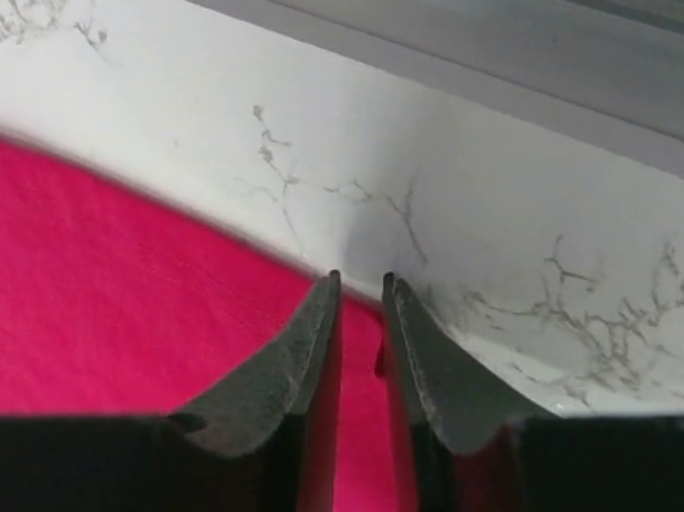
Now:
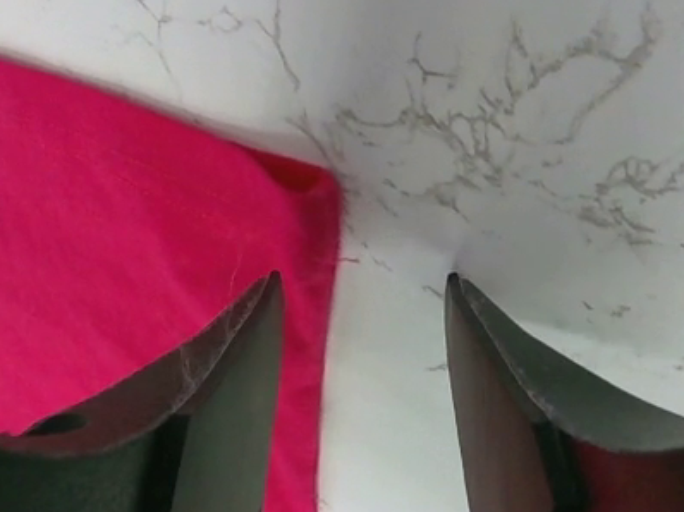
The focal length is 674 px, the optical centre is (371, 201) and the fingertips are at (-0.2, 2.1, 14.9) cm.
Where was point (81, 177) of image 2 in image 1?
[196, 308]
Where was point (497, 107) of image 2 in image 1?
[640, 317]
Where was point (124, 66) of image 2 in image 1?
[246, 215]
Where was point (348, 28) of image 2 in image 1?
[483, 219]
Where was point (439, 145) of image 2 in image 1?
[572, 341]
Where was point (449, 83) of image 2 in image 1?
[588, 286]
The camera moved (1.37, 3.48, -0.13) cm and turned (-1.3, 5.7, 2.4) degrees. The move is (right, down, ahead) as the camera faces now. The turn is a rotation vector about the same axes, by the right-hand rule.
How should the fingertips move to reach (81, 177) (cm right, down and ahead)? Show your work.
Match in image 1: (196, 308)
Lens distortion: small
Without the rotation = (196, 308) rotated by (1.3, -5.7, -2.4) degrees = (128, 304)
Disparity in y = 304 - 177 = 127 px
Pixels from centre = 304 - 201 = 103 px
Depth = (focal length * move down - pixels from centre * move ahead) / disparity = (674 * 3.48 - 103 * (-0.13)) / 127 = (2345.52 - (-13.39)) / 127 = 2358.91 / 127 = 18.6 cm
Right of the camera = (x - centre x) * depth / focal length = (81 - 371) * 18.6 / 674 = -8.0 cm
Down from the camera = (y - centre y) * depth / focal length = (177 - 201) * 18.6 / 674 = -0.7 cm
From the fingertips = (right, down, depth) - fingertips = (-8.0, -0.7, 18.6) - (-0.2, 2.1, 14.9) = (-7.8, -2.8, 3.7) cm
Between the fingers? no
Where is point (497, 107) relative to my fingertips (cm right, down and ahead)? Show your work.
Match in image 1: (640, 317)
Lens distortion: small
Without the rotation = (640, 317) rotated by (1.3, -5.7, -2.4) degrees = (568, 288)
Disparity in y = 288 - 107 = 181 px
Pixels from centre = 288 - 201 = 87 px
Depth = (focal length * move down - pixels from centre * move ahead) / disparity = (674 * 3.48 - 87 * (-0.13)) / 181 = (2345.52 - (-11.31)) / 181 = 2356.83 / 181 = 13.0 cm
Right of the camera = (x - centre x) * depth / focal length = (497 - 371) * 13.0 / 674 = 2.4 cm
Down from the camera = (y - centre y) * depth / focal length = (107 - 201) * 13.0 / 674 = -1.8 cm
From the fingertips = (right, down, depth) - fingertips = (2.4, -1.8, 13.0) - (-0.2, 2.1, 14.9) = (2.6, -3.9, -1.9) cm
Between the fingers? no
